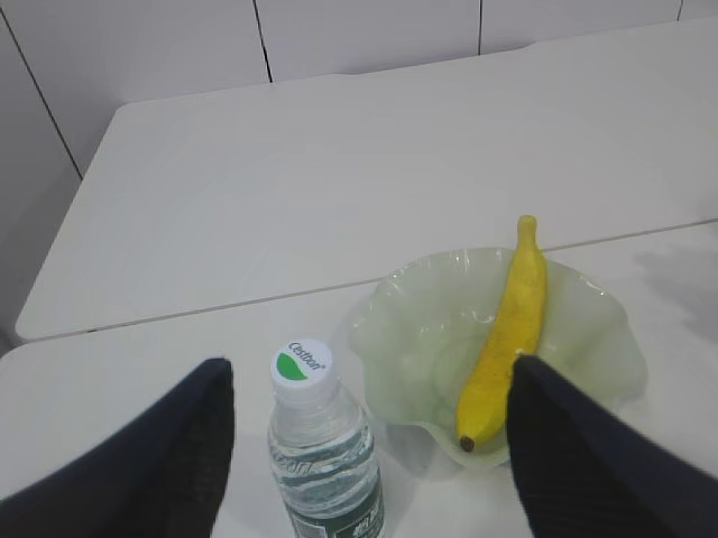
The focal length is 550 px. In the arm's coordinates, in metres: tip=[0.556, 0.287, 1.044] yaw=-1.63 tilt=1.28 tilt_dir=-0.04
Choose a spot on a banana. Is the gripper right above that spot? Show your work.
Banana: pixel (514, 335)
Going straight down, the gripper lands: below the image
Error right in the image ≈ 0.107 m
Error up in the image ≈ 0.239 m
Image right, in the arm's axes = (cos(yaw), sin(yaw)) = (cos(-1.63), sin(-1.63)) = (-0.059, -0.998)
Image up, in the arm's axes = (-sin(yaw), cos(yaw)) = (0.998, -0.059)
Move = error right × image right + error up × image up = 0.107 × (-0.059, -0.998) + 0.239 × (0.998, -0.059) = (0.232, -0.121) m
New position = tip + move = (0.556, 0.287) + (0.232, -0.121) = (0.788, 0.166) m
Length of the move = √(0.232² + (-0.121)²) = 0.262 m
Lined up (within 0.02 m)? 0.262 ≥ 0.02, so no
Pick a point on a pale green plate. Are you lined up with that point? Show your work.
Pale green plate: pixel (420, 331)
Going straight down, the gripper lands: below the image
Error right in the image ≈ 0.034 m
Error up in the image ≈ 0.270 m
Image right, in the arm's axes = (cos(yaw), sin(yaw)) = (cos(-1.63), sin(-1.63)) = (-0.059, -0.998)
Image up, in the arm's axes = (-sin(yaw), cos(yaw)) = (0.998, -0.059)
Move = error right × image right + error up × image up = 0.034 × (-0.059, -0.998) + 0.270 × (0.998, -0.059) = (0.267, -0.050) m
New position = tip + move = (0.556, 0.287) + (0.267, -0.050) = (0.823, 0.237) m
Length of the move = √(0.267² + (-0.050)²) = 0.272 m
Lined up (within 0.02 m)? 0.272 ≥ 0.02, so no
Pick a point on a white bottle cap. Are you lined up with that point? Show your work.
White bottle cap: pixel (305, 380)
Going straight down, the gripper lands: below the image
Error right in the image ≈ -0.034 m
Error up in the image ≈ 0.087 m
Image right, in the arm's axes = (cos(yaw), sin(yaw)) = (cos(-1.63), sin(-1.63)) = (-0.059, -0.998)
Image up, in the arm's axes = (-sin(yaw), cos(yaw)) = (0.998, -0.059)
Move = error right × image right + error up × image up = -0.034 × (-0.059, -0.998) + 0.087 × (0.998, -0.059) = (0.089, 0.029) m
New position = tip + move = (0.556, 0.287) + (0.089, 0.029) = (0.645, 0.316) m
Length of the move = √(0.089² + 0.029²) = 0.094 m
Lined up (within 0.02 m)? 0.094 ≥ 0.02, so no
